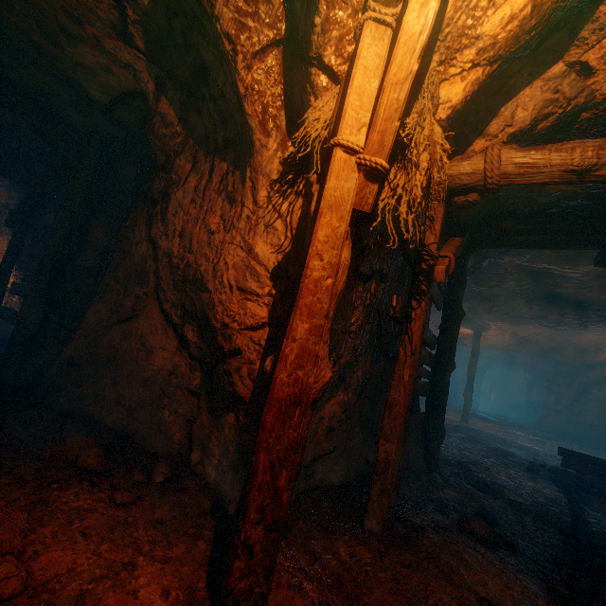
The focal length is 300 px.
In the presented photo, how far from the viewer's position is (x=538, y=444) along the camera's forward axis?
12.9m

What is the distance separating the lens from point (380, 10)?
7.00 feet

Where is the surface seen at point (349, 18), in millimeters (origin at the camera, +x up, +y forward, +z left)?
(2128, 2266, -350)

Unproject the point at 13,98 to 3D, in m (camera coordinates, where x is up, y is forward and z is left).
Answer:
(3.13, 4.65, 4.44)

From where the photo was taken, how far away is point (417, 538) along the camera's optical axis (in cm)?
290

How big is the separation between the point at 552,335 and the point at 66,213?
1996 centimetres

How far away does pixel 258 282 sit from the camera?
3025 mm

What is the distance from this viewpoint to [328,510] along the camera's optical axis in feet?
11.0

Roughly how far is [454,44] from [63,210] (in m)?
5.85

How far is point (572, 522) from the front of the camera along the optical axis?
14.2ft

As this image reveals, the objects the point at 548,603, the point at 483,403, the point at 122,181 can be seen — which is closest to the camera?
the point at 548,603

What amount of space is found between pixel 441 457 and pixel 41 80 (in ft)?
32.4

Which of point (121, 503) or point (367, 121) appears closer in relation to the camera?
point (367, 121)

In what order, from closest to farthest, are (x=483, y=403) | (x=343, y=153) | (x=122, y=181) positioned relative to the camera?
(x=343, y=153) → (x=122, y=181) → (x=483, y=403)

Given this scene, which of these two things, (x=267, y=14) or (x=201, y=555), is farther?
(x=267, y=14)

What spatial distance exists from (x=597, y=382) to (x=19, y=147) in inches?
1201

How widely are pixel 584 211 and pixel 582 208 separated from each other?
8 centimetres

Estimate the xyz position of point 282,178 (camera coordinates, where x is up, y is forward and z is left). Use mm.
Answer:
(1260, 3066, 206)

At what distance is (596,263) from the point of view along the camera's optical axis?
4918 millimetres

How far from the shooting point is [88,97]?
4559mm

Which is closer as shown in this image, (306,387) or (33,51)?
(306,387)

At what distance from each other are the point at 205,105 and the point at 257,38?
4.87ft

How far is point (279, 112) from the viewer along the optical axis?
9.90 feet
